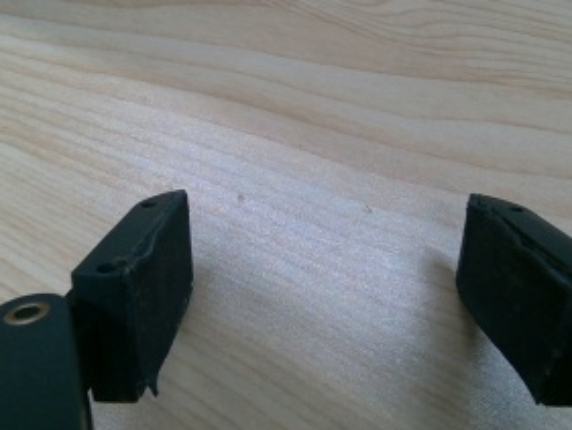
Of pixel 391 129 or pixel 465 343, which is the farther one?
pixel 391 129

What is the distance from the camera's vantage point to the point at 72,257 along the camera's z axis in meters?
0.11

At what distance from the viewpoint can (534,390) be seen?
0.07 meters

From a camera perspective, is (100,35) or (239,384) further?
(100,35)

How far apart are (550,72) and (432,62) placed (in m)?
0.04

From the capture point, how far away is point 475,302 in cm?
9.6

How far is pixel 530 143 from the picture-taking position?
12.5 centimetres

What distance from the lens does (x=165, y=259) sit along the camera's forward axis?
3.07 inches

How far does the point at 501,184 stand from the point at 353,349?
0.06m

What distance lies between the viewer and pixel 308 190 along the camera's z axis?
11.8 cm

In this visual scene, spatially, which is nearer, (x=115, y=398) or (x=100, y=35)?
(x=115, y=398)

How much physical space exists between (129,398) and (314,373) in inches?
1.63

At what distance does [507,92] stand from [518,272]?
0.08 meters

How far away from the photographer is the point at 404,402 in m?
0.09

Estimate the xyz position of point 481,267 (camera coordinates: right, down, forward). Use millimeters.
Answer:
(37, 10, 84)

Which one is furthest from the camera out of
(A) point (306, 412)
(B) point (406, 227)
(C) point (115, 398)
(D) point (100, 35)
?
(D) point (100, 35)

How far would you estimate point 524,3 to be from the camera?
15.4cm

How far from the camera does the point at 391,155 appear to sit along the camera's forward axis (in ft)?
0.40

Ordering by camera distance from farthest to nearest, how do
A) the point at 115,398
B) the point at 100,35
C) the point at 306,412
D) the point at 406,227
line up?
1. the point at 100,35
2. the point at 406,227
3. the point at 306,412
4. the point at 115,398

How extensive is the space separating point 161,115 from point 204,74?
2.0 centimetres

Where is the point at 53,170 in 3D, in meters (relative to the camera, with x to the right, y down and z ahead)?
(-0.063, -0.012, 0.121)

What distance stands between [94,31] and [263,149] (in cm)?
7.5

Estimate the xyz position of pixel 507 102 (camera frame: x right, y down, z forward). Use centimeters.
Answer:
(6.7, -3.4, 13.2)
